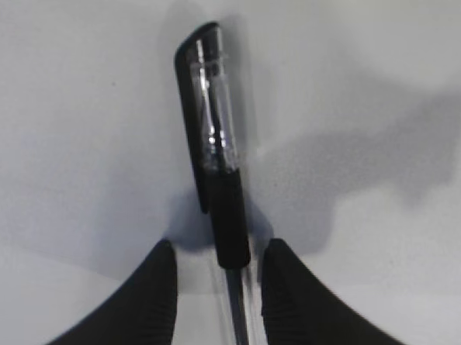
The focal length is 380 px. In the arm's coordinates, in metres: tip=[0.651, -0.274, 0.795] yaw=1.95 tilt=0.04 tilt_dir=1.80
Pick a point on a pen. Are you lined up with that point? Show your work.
Pen: at (221, 179)
Going straight down, the gripper lands at: (217, 251)
Offset right in the image ≈ 0.002 m
Offset up in the image ≈ 0.028 m
Image right, in the arm's axes = (cos(yaw), sin(yaw)) = (cos(1.95), sin(1.95)) = (-0.370, 0.929)
Image up, in the arm's axes = (-sin(yaw), cos(yaw)) = (-0.929, -0.370)
Move = offset right × image right + offset up × image up = 0.002 × (-0.370, 0.929) + 0.028 × (-0.929, -0.370) = (-0.027, -0.009) m
Goal = tip + move = (0.651, -0.274) + (-0.027, -0.009) = (0.624, -0.283) m
Distance to move = √((-0.027)² + (-0.009)²) = 0.028 m
Lined up (within 0.02 m)? 0.028 ≥ 0.02, so no
